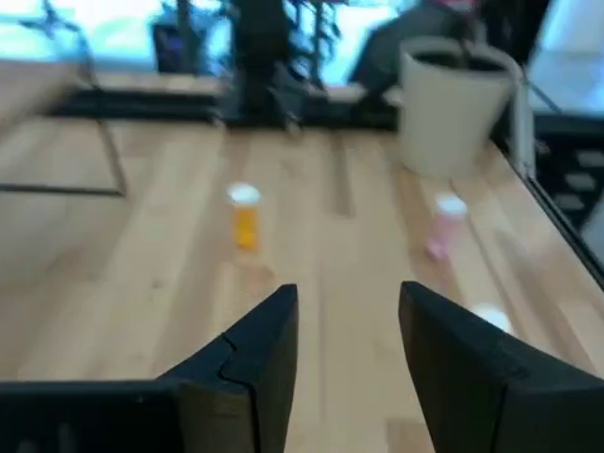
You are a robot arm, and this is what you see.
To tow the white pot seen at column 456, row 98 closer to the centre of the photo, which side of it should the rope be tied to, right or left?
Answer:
left
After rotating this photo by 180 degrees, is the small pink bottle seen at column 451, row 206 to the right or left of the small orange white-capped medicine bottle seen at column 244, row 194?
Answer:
left
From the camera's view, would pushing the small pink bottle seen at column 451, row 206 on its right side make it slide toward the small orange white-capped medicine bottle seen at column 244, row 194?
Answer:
yes
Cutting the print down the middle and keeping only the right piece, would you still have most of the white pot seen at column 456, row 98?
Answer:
yes
